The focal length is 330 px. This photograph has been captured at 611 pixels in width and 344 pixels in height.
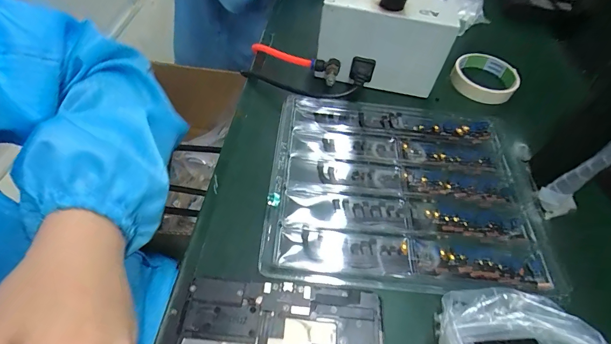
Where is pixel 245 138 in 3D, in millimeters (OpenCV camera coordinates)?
(-82, -46, 458)

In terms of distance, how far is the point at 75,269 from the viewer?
0.609ft

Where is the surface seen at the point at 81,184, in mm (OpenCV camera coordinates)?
(-141, 8, 211)

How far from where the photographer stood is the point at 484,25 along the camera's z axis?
564mm

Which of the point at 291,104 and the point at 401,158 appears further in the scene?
the point at 291,104

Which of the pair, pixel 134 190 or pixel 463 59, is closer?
pixel 134 190

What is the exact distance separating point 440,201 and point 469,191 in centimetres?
4.0

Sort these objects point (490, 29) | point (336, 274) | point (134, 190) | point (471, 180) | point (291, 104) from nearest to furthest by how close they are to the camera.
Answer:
point (134, 190) < point (336, 274) < point (471, 180) < point (291, 104) < point (490, 29)

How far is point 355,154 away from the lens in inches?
14.89

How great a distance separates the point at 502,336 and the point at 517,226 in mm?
139

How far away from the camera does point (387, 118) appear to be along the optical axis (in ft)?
1.354

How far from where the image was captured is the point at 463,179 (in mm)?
369

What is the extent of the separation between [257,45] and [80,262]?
37.7cm

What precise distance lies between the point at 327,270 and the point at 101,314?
176mm

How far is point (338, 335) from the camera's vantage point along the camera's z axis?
9.70 inches

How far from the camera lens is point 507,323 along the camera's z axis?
0.238 metres

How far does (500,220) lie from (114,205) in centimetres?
35.0

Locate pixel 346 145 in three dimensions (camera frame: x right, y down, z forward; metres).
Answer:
(0.047, -0.030, 0.388)

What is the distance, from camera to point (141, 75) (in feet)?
1.003

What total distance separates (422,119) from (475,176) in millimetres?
93

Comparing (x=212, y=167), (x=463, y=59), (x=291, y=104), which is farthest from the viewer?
(x=212, y=167)

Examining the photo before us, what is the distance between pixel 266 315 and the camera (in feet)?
0.820

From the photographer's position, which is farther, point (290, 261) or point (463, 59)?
point (463, 59)
